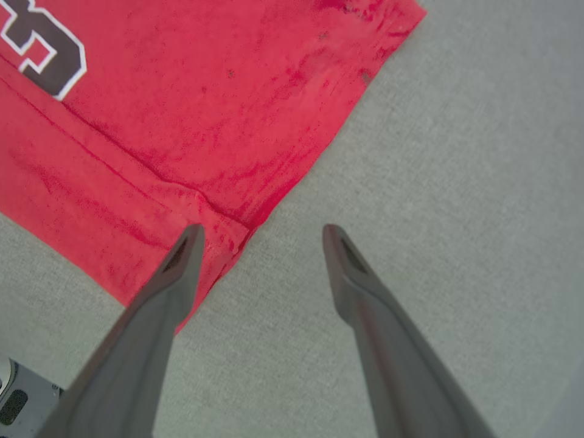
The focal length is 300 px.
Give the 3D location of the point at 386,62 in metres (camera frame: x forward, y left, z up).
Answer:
(0.205, -0.063, 0.106)

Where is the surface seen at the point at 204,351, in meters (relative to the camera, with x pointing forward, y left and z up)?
(0.198, 0.060, -0.091)

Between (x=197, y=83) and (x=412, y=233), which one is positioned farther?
(x=412, y=233)

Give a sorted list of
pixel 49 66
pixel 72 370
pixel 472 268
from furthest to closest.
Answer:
1. pixel 472 268
2. pixel 72 370
3. pixel 49 66

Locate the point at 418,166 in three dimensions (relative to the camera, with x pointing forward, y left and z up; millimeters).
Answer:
(214, -87, 36)

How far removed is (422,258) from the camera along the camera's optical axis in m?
0.22

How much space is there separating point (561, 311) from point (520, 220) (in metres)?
0.09

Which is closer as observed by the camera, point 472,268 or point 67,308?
point 67,308

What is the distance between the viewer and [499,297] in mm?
241

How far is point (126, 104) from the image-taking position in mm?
166

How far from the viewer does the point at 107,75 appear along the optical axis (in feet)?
0.53

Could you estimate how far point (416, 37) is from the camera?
0.687 ft

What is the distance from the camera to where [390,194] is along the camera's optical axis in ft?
0.69

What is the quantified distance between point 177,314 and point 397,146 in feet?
0.60

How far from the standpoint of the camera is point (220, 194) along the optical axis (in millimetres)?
183

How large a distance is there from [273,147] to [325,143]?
0.112ft

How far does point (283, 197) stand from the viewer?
191mm

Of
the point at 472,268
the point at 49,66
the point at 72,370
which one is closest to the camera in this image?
the point at 49,66

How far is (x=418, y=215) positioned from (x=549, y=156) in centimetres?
12.3

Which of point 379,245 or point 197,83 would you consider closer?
point 197,83

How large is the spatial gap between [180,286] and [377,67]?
0.620 ft

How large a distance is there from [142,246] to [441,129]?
21.7 cm

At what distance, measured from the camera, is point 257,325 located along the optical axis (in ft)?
0.66
